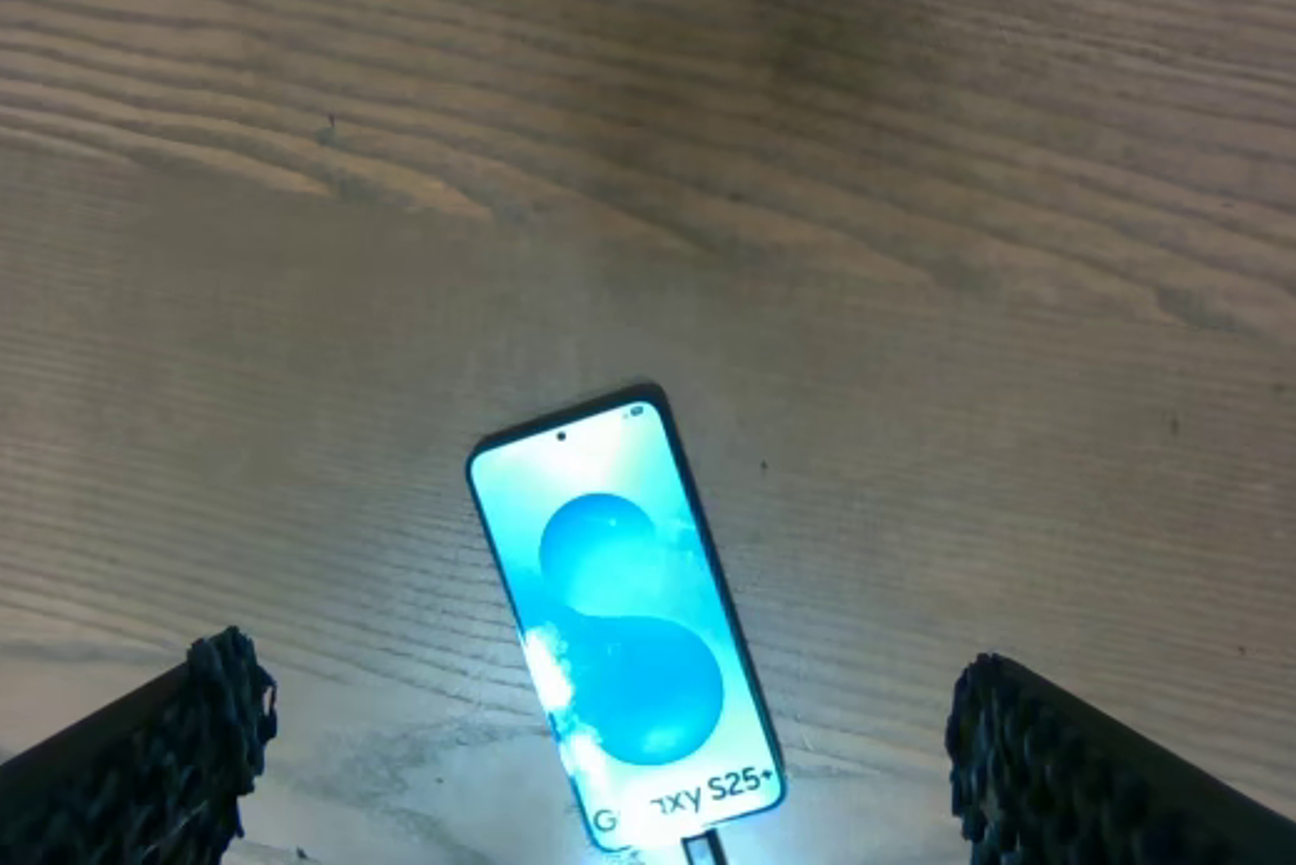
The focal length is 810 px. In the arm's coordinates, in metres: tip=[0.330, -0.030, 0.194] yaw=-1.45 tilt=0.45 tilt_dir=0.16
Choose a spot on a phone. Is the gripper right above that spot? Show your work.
Phone: pixel (596, 532)
Spot straight below the gripper: (615, 506)
Error right in the image ≈ -0.007 m
Error up in the image ≈ -0.009 m
Image right, in the arm's axes = (cos(yaw), sin(yaw)) = (cos(-1.45), sin(-1.45)) = (0.121, -0.993)
Image up, in the arm's axes = (-sin(yaw), cos(yaw)) = (0.993, 0.121)
Move = error right × image right + error up × image up = -0.007 × (0.121, -0.993) + (-0.009) × (0.993, 0.121) = (-0.010, 0.006) m
Goal = tip + move = (0.330, -0.030) + (-0.010, 0.006) = (0.320, -0.024) m
Length of the move = √((-0.010)² + 0.006²) = 0.012 m
Lined up (within 0.02 m)? 0.012 < 0.02, so yes
